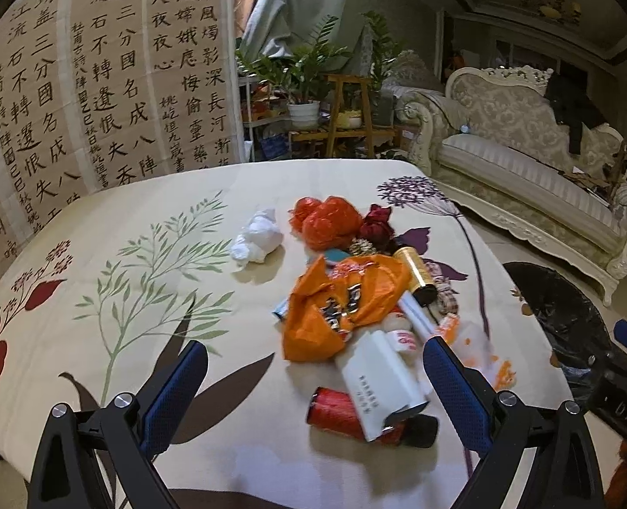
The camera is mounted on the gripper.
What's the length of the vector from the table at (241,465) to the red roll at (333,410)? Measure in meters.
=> 0.063m
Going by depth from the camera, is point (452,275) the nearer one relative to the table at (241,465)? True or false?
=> false
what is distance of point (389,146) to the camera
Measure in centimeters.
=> 259.5cm
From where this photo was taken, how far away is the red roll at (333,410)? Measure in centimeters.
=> 12.0cm
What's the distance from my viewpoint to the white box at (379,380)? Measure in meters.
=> 0.122m
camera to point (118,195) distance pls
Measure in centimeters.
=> 41.1cm
